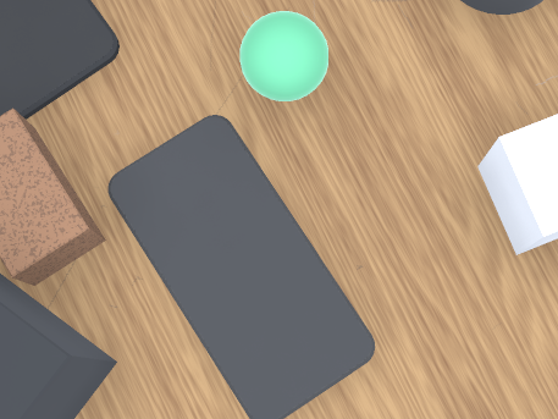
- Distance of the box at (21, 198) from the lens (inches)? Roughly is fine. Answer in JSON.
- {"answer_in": 17}
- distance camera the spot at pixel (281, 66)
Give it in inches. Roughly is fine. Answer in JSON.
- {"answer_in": 18}
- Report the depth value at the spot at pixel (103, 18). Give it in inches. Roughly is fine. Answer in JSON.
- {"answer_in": 19}
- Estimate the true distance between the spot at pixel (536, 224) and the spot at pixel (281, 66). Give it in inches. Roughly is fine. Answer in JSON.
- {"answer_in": 5}
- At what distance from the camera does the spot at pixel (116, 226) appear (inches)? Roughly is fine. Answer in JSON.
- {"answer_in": 19}
